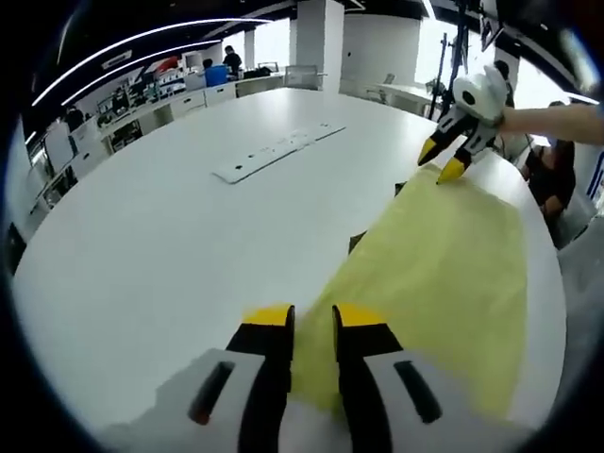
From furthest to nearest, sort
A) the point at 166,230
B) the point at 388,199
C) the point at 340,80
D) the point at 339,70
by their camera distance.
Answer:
the point at 340,80
the point at 339,70
the point at 388,199
the point at 166,230

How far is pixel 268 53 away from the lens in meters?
3.687

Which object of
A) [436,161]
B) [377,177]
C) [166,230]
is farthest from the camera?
[436,161]

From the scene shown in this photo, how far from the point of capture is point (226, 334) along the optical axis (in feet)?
0.379

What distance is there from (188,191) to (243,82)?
7.929 feet

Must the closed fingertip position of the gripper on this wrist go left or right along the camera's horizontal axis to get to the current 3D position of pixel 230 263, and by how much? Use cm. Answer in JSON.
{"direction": "left", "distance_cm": 6.7}

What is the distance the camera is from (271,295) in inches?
5.54

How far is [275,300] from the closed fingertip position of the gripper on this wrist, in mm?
29

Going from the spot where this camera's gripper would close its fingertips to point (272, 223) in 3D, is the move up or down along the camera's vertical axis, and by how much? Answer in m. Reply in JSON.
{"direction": "up", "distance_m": 0.049}

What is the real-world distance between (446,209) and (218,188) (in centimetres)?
29.8

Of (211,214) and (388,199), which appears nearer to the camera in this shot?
(211,214)

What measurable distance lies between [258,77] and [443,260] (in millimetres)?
2643

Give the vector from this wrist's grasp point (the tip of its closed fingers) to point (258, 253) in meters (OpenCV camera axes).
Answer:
(-0.044, -0.023, 0.043)

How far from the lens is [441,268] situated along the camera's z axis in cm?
15.5

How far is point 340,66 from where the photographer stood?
330.6cm

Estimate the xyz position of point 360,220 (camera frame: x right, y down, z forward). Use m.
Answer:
(0.049, -0.001, 0.200)

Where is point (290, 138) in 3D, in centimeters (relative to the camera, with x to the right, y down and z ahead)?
(-4.0, -15.4, 34.6)

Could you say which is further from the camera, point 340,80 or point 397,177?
point 340,80

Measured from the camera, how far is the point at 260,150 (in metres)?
0.308

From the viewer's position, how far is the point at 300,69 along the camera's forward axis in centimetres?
213.5

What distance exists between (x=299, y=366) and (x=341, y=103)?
72.6 cm

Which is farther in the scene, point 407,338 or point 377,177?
point 377,177

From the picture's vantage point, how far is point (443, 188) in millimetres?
245

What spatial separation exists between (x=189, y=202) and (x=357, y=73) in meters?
4.972

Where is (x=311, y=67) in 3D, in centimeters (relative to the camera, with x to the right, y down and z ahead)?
(0.1, -207.3, 209.3)

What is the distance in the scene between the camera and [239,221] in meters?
0.194

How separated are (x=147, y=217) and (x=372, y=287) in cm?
27.1
